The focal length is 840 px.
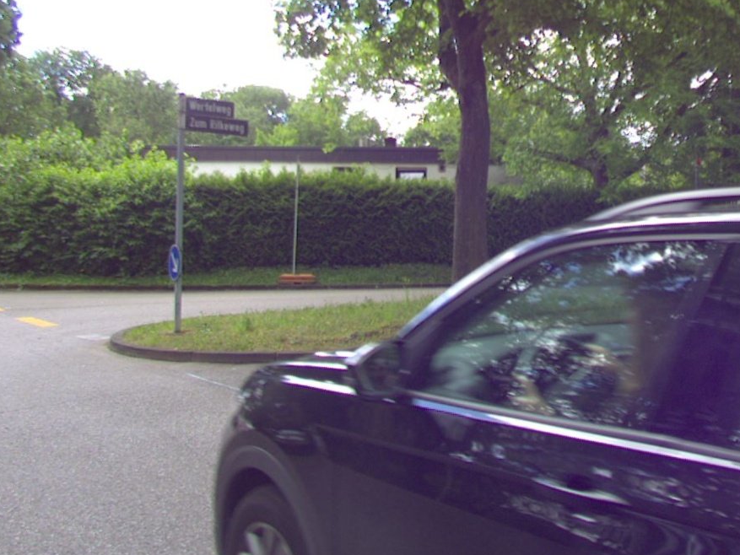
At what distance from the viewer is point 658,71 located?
16.2 m

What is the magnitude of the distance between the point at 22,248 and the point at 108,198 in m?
2.49

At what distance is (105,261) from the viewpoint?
70.3 feet

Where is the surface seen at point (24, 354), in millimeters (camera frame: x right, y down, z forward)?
(-3893, 828, 10507)

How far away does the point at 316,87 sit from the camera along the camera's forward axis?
3008 centimetres

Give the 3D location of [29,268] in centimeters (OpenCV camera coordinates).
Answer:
(-823, -28, 2227)

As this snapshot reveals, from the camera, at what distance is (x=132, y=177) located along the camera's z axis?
70.0 ft

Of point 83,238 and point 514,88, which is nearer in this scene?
point 514,88

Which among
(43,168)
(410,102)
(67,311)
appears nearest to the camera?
(67,311)

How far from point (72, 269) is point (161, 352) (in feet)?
43.8

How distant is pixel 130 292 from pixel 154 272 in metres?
0.98

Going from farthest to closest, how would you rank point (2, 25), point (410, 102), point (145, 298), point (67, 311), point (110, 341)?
point (2, 25)
point (410, 102)
point (145, 298)
point (67, 311)
point (110, 341)

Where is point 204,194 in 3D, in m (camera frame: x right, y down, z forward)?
(-3.99, -2.05, 21.64)

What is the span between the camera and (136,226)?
2094 centimetres

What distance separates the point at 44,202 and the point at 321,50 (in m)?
9.20

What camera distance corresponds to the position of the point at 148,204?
2097 centimetres

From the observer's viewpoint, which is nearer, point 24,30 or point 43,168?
point 43,168

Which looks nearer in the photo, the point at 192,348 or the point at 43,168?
the point at 192,348

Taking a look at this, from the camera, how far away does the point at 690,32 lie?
14885 millimetres

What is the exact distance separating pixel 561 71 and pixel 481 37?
10215mm

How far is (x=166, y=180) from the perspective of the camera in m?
21.1

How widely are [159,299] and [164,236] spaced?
3272mm

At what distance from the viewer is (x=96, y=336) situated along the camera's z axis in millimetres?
12127
